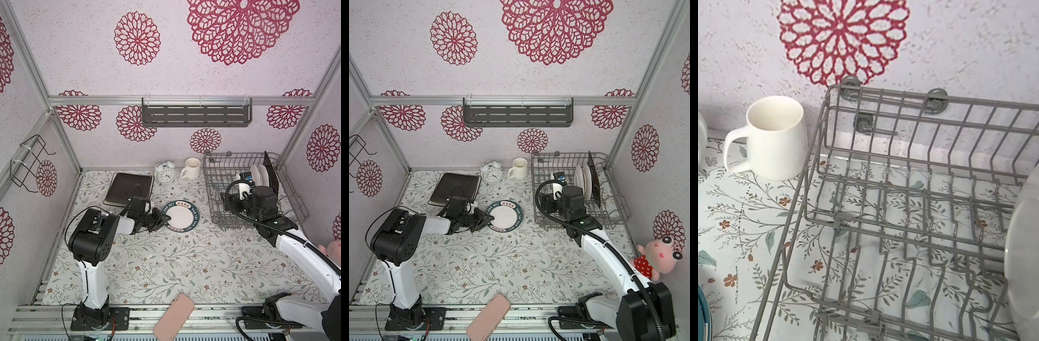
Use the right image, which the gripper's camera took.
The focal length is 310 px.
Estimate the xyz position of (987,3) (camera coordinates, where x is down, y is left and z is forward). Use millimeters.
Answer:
(-174, -125, 429)

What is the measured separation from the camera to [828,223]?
1.361 feet

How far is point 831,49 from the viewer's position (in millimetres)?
464

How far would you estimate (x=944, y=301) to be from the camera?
377 millimetres

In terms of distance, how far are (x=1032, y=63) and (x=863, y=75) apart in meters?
0.202

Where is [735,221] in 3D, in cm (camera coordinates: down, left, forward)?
(6.4, 18.1, 39.5)

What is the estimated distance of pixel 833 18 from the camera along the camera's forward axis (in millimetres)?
437

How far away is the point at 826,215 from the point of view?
420mm

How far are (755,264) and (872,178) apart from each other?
21.6 cm

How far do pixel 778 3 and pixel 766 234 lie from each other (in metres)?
0.289

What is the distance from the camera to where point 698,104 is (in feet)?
1.711

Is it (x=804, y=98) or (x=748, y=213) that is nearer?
(x=748, y=213)

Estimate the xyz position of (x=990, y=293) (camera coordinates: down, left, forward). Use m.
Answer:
(0.132, -0.131, 0.396)

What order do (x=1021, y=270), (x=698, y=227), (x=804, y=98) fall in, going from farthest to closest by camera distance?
1. (x=804, y=98)
2. (x=698, y=227)
3. (x=1021, y=270)

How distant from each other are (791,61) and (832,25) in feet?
0.255

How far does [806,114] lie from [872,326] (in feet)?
1.098

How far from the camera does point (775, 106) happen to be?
44.8cm

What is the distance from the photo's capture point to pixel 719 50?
46.2cm

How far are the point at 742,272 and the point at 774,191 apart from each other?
0.131 meters

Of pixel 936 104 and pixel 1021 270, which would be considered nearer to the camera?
pixel 1021 270

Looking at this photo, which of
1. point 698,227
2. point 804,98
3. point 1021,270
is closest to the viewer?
point 1021,270

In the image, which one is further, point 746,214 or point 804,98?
point 804,98

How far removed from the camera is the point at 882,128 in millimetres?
525
